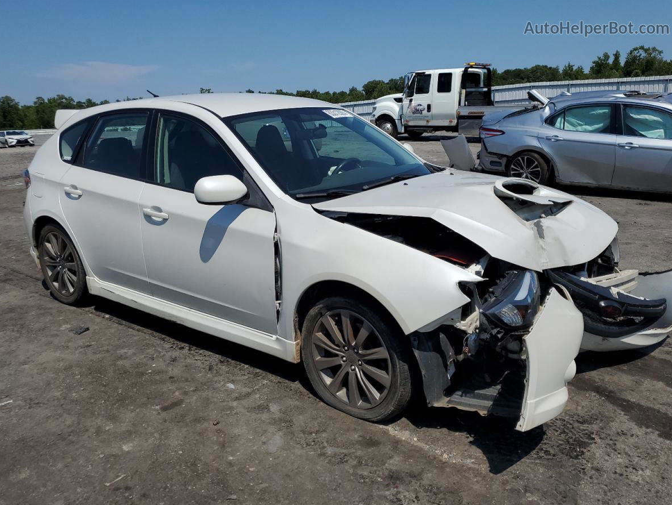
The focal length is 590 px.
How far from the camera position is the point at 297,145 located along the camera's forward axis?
13.5 feet

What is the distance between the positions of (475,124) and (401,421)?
15.6 meters

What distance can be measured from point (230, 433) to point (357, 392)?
0.76m

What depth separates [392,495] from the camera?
2.78m

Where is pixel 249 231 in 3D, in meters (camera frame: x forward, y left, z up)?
(3.60, 0.53, 0.13)

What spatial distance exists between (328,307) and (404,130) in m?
19.0

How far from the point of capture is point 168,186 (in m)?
4.13

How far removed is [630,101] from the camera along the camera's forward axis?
8.94 m

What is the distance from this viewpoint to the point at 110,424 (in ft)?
11.5

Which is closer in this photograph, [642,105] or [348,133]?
[348,133]

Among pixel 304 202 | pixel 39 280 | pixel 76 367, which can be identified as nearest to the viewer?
pixel 304 202

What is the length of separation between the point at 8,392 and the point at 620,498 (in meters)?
3.72

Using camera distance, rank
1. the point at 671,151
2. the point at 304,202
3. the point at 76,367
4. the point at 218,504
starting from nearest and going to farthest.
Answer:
1. the point at 218,504
2. the point at 304,202
3. the point at 76,367
4. the point at 671,151

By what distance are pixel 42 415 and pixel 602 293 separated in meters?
3.46

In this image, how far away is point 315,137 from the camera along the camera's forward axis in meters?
4.35

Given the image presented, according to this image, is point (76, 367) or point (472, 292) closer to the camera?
point (472, 292)

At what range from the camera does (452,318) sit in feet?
9.62

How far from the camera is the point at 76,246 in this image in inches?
193

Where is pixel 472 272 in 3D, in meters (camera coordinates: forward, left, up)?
(3.11, -0.72, -0.10)

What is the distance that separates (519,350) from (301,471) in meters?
1.26

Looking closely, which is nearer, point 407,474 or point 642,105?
point 407,474

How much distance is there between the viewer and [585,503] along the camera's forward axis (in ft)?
8.75

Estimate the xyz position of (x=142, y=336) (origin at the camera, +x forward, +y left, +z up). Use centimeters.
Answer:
(478, 156, -67)
